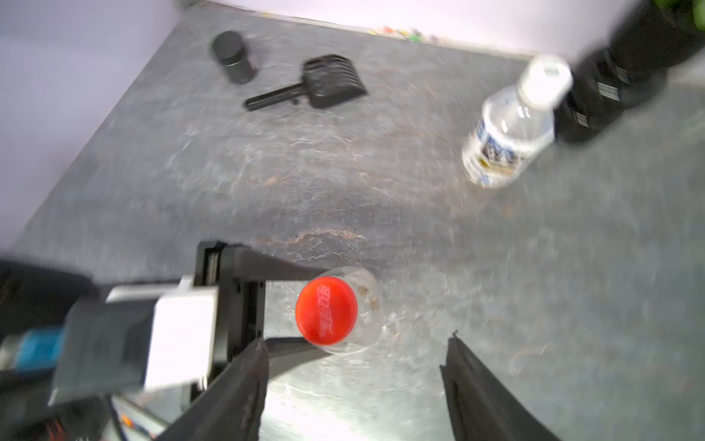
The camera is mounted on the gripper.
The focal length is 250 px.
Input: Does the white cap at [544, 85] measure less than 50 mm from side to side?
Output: yes
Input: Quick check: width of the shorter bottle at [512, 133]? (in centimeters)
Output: 6.7 cm
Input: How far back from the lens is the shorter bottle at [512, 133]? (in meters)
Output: 0.221 m
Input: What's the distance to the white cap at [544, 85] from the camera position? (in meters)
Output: 0.190 m
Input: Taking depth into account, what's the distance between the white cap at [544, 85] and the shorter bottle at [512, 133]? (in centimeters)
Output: 4.0 cm
